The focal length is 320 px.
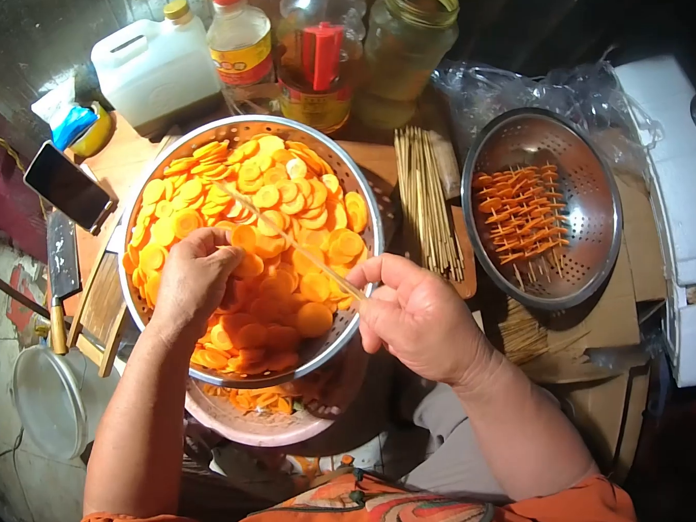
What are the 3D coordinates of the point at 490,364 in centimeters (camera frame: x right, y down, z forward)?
(10.5, 7.6, 20.9)

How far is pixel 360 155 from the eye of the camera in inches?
19.33

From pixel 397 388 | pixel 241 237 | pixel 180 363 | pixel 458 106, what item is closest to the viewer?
pixel 180 363

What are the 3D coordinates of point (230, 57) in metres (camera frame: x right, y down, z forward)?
(-0.135, -0.229, 0.287)

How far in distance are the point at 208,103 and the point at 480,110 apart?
1.633ft

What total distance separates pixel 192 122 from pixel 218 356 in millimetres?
375

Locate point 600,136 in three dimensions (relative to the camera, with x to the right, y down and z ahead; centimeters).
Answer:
(48.2, -24.6, 43.5)

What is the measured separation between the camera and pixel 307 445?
65.7 cm

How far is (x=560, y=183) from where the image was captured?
0.565 meters

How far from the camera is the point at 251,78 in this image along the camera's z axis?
1.135ft

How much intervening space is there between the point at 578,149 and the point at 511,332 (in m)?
0.433

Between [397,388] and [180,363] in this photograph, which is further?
[397,388]

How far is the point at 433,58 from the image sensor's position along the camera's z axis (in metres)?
0.334

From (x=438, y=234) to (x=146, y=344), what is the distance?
0.409m

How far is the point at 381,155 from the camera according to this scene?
0.500m

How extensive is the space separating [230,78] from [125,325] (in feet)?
1.231

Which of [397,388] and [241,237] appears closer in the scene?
[241,237]

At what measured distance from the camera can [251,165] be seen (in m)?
0.380

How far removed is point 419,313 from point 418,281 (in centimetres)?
2.4

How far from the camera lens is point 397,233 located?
463 millimetres

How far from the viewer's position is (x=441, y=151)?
48.0cm

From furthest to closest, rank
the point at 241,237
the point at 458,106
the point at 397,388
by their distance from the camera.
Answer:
the point at 397,388, the point at 458,106, the point at 241,237
